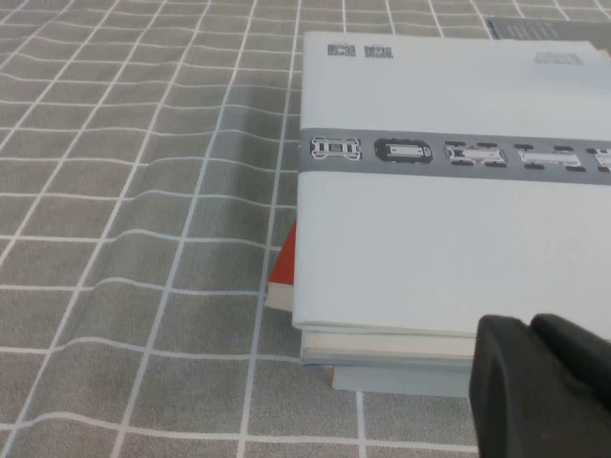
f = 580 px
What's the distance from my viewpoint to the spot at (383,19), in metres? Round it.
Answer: The depth is 0.68m.
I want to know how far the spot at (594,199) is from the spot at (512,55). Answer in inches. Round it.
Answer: approx 7in
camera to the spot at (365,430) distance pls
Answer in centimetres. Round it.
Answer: Depth: 25cm.
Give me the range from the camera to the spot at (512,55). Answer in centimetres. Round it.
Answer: Depth: 44cm.
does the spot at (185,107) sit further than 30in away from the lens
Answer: nope
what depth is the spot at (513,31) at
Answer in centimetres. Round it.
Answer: Maybe 67cm.
